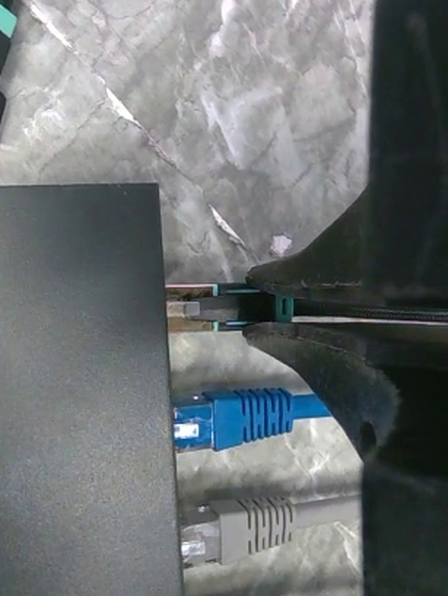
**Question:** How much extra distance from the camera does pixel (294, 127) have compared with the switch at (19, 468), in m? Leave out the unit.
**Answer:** 0.045

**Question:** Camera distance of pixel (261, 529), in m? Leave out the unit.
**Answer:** 0.149

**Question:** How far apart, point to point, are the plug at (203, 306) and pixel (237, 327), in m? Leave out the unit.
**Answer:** 0.012

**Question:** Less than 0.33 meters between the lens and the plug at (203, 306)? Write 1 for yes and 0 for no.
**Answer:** 1

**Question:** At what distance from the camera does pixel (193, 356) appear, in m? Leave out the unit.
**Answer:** 0.154

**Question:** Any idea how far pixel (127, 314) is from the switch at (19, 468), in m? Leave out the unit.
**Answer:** 0.039

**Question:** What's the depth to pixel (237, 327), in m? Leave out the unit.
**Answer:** 0.146

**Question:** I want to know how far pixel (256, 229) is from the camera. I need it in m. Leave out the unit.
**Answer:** 0.158

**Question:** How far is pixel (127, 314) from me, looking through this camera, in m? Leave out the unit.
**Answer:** 0.122

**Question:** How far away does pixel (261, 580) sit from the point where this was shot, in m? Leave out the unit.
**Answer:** 0.164

